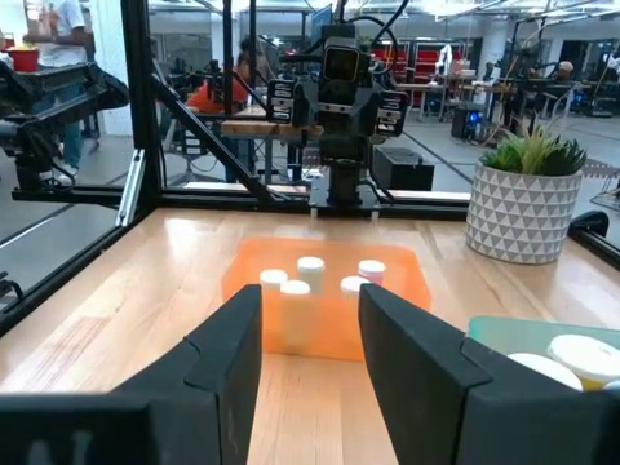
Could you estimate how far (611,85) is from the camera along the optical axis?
5.000 metres

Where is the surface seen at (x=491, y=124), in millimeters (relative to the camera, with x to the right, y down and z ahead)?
(2100, -1257, 5027)

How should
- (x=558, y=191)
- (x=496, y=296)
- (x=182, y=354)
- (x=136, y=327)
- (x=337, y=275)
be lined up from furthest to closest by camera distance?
1. (x=558, y=191)
2. (x=496, y=296)
3. (x=337, y=275)
4. (x=136, y=327)
5. (x=182, y=354)

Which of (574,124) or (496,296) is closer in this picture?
(496,296)

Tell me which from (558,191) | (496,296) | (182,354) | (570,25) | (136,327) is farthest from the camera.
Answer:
(570,25)

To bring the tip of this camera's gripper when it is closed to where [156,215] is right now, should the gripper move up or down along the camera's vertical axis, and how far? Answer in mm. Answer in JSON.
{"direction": "up", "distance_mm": 50}

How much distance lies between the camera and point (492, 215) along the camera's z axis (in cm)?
60.5

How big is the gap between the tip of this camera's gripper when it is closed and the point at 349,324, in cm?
26.9

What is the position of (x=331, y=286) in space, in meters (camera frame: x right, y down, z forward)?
(0.022, 0.059, 0.465)

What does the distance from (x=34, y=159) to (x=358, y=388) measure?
0.752 m

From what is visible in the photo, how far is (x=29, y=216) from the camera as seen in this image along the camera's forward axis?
290.3 centimetres

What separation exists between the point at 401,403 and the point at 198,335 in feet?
0.138

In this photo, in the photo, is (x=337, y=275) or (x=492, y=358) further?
(x=337, y=275)

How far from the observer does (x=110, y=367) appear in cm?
35.6

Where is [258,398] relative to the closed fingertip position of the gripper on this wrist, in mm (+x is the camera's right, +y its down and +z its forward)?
(-44, 115, 225)

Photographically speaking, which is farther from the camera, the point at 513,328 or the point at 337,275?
the point at 337,275

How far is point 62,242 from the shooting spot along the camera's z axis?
2.521 meters

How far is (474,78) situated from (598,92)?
55.51 inches

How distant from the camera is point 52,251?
2386 millimetres

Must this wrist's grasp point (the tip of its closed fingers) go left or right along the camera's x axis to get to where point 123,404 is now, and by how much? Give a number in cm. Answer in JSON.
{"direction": "left", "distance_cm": 1.8}

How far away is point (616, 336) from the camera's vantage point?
1.087 feet

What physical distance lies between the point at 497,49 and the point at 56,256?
16.571 feet

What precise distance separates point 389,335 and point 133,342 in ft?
1.194

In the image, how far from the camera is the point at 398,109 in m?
0.567

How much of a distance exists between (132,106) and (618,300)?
773 millimetres

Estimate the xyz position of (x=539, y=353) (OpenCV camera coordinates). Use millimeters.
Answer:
(178, 94, 337)

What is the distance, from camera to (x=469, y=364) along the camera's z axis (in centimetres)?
6.6
